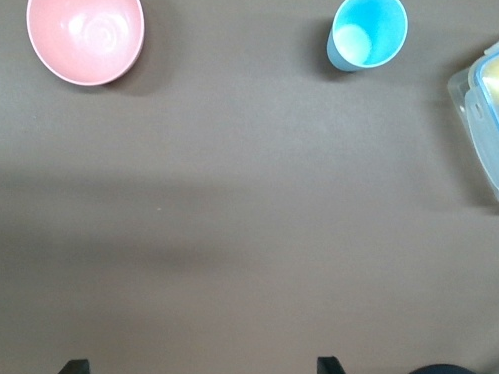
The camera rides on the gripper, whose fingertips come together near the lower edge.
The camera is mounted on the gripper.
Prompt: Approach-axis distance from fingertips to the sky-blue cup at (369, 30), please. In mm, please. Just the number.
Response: 321

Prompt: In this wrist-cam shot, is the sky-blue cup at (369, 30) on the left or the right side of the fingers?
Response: right

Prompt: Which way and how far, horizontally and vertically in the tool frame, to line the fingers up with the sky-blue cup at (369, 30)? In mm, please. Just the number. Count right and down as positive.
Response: [179, -252]

